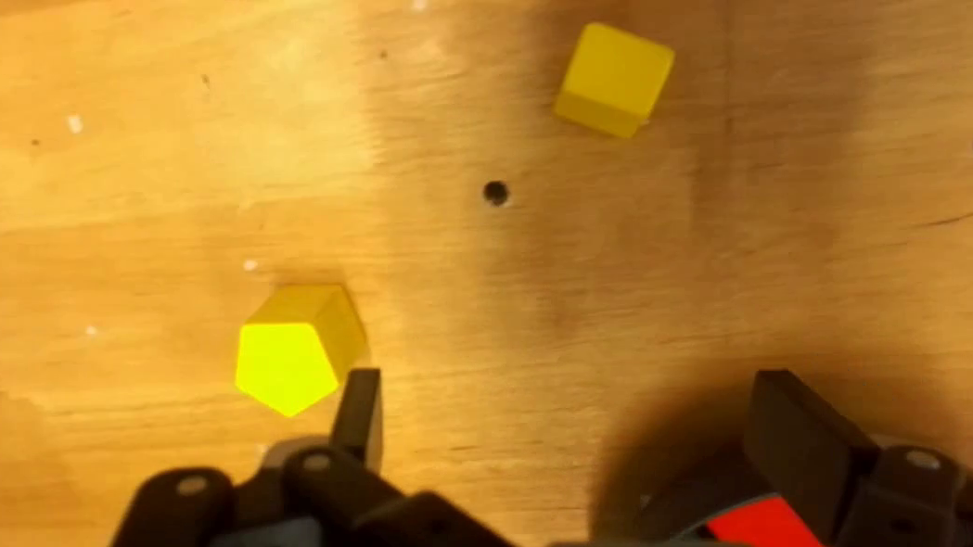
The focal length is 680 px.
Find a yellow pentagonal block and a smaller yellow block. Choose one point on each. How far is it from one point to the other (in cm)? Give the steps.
Yellow pentagonal block: pixel (300, 352), depth ≈ 23.7 cm
Smaller yellow block: pixel (617, 81), depth ≈ 20.7 cm
Difference in the image plane ≈ 13.2 cm
Depth difference = 23.7 − 20.7 = 3.0 cm
Distance = √(difference in the image plane² + depth difference²) = √(13.2² + 3.0²) = 13.5 cm
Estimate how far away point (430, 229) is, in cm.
25.5
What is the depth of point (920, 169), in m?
0.22
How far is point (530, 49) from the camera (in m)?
0.23
